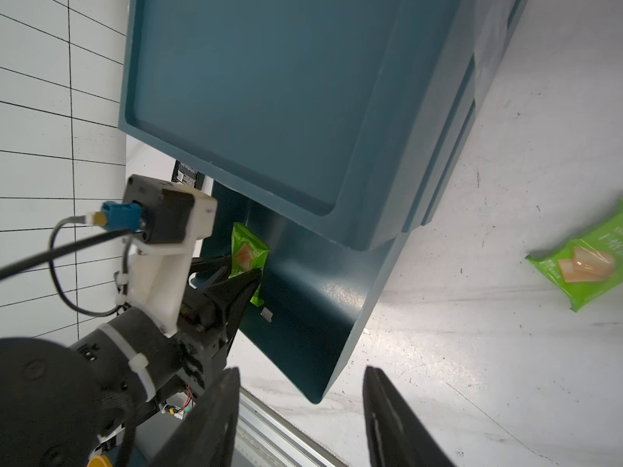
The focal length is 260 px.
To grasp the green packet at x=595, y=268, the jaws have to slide right.
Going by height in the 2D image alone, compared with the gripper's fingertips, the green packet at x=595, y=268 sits higher.
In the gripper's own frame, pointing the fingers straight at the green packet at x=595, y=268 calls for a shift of 0.228 m to the right and 0.026 m down.
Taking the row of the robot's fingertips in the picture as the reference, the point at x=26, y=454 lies below it.
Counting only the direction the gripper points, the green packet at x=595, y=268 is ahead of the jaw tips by 0.111 m.
